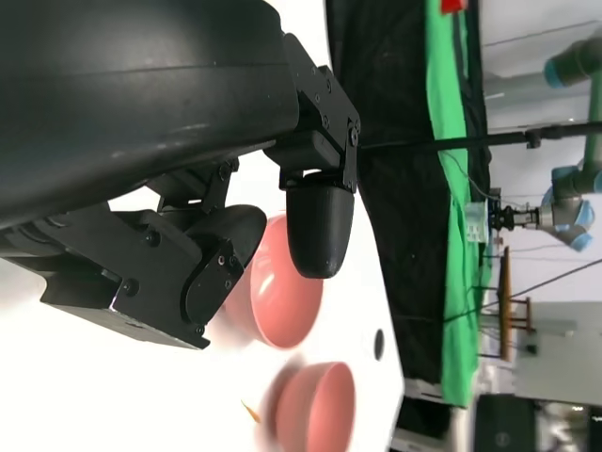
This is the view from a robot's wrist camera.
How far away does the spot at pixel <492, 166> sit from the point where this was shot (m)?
1.86
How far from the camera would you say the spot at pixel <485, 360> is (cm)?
145
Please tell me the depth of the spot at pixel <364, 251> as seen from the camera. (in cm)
64
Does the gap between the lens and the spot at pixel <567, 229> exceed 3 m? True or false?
false
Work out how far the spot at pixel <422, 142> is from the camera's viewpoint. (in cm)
83
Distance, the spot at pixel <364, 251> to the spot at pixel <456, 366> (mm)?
628
